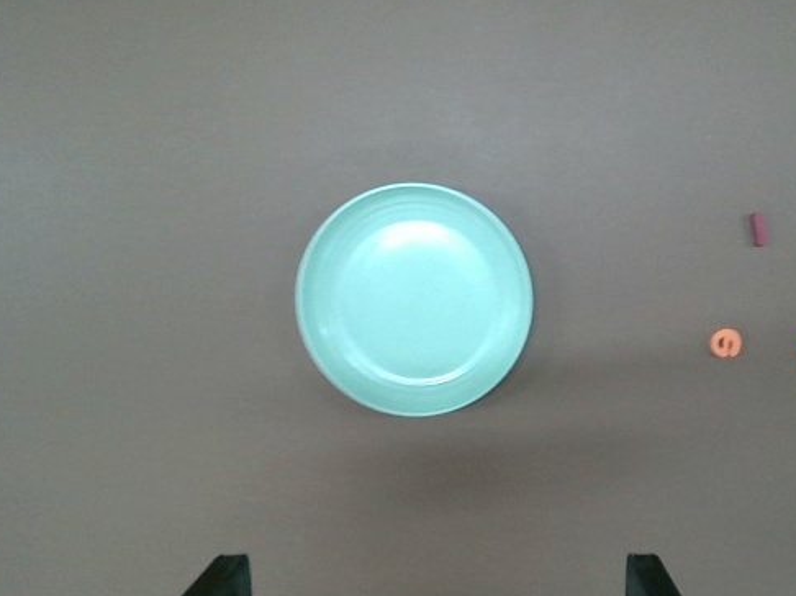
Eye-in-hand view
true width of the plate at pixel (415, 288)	19.8 centimetres.
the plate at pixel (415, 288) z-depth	55.5 centimetres.
